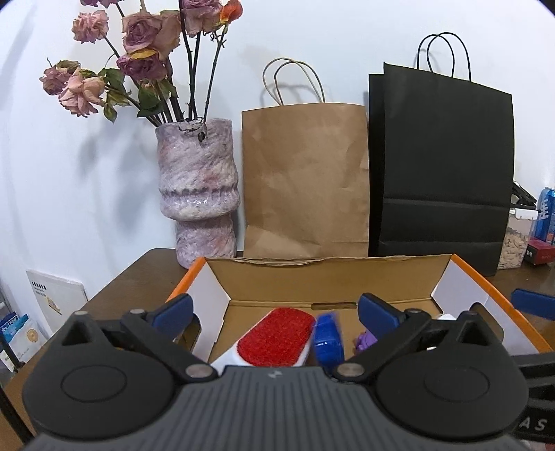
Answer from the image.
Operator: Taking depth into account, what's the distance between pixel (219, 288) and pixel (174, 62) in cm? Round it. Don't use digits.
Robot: forty-three centimetres
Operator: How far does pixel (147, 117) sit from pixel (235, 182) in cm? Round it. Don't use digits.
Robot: eighteen centimetres
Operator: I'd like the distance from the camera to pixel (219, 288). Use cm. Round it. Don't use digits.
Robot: thirty-one centimetres
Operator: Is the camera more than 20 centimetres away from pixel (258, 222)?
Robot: yes
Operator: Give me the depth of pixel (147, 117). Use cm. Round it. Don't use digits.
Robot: thirty-three centimetres
